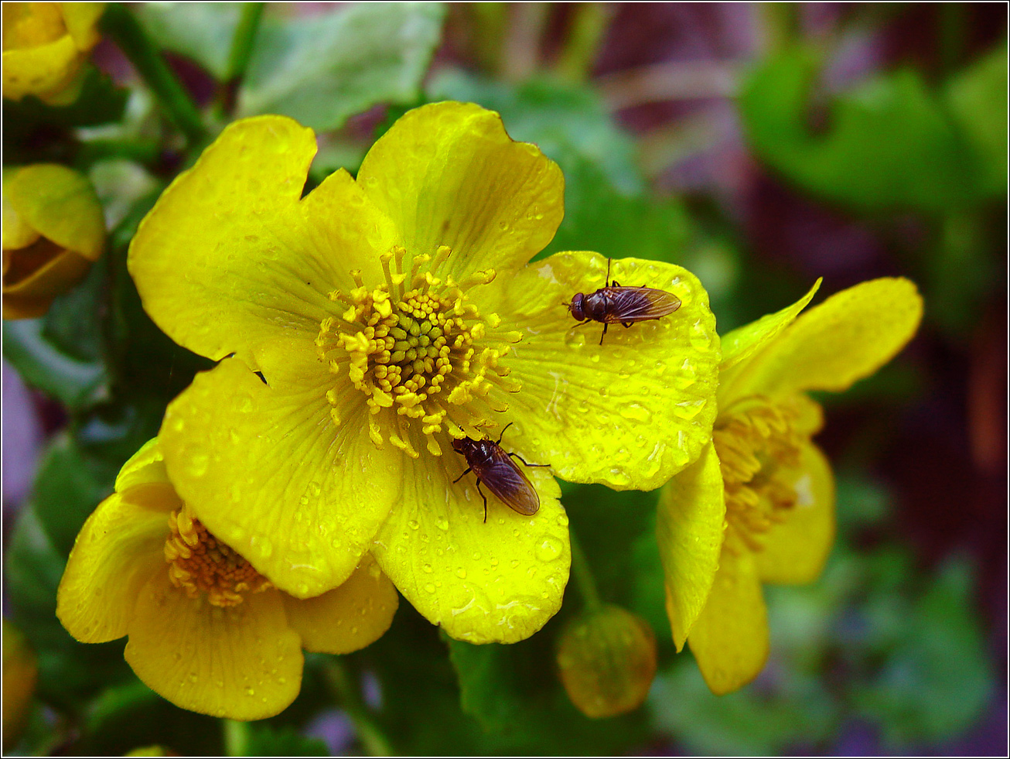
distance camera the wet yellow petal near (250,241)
8.0 centimetres

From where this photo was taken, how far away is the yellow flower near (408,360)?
8.7 centimetres

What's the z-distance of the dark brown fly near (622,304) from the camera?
8.4 centimetres

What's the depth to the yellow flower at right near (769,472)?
10.0 centimetres

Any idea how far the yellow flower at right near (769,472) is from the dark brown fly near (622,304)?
2.4 centimetres

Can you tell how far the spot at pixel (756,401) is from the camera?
9.9 centimetres

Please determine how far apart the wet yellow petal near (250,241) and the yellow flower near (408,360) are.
1.4 centimetres

